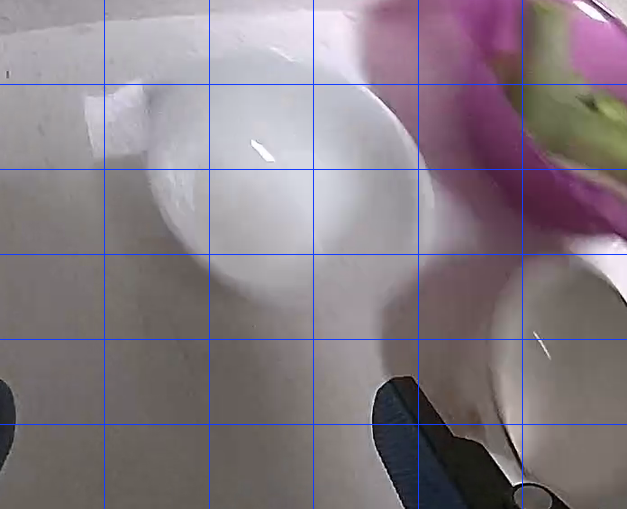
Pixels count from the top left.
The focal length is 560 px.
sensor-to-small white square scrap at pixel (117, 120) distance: 24cm
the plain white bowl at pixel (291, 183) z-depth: 27cm
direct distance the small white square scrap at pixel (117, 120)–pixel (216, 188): 6cm
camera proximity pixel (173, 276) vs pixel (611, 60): pixel (173, 276)
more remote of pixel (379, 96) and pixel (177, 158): pixel (379, 96)
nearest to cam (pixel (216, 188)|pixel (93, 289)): pixel (93, 289)
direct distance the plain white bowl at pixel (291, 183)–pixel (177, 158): 6cm
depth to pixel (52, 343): 20cm
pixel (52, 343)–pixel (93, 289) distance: 3cm
